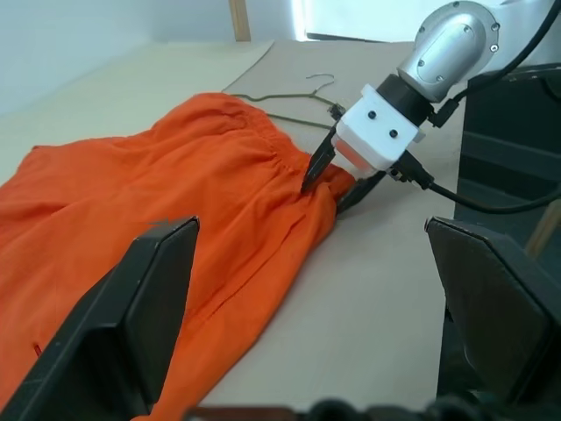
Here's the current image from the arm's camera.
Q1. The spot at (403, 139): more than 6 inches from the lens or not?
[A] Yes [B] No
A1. A

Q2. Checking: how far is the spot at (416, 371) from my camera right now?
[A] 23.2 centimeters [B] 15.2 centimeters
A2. A

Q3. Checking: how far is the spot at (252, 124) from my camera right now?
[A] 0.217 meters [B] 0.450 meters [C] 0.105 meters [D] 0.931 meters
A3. B

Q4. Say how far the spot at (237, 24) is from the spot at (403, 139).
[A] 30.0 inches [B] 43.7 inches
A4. A

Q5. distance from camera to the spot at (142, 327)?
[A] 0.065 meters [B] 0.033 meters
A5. A

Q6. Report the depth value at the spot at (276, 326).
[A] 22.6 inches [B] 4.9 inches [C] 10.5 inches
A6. C

